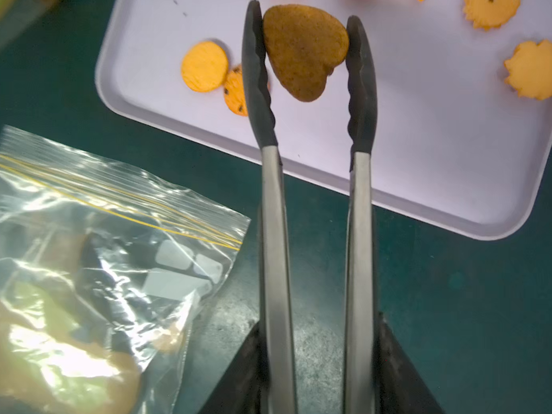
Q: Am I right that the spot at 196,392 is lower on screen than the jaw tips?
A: yes
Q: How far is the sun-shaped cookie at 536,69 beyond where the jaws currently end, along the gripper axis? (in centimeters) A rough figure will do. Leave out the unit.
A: 16
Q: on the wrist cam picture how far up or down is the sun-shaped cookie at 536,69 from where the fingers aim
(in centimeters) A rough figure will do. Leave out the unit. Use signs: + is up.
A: 7
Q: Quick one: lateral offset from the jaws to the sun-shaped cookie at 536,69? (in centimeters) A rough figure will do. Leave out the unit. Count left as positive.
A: -17
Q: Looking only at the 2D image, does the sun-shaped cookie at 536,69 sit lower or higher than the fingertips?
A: higher
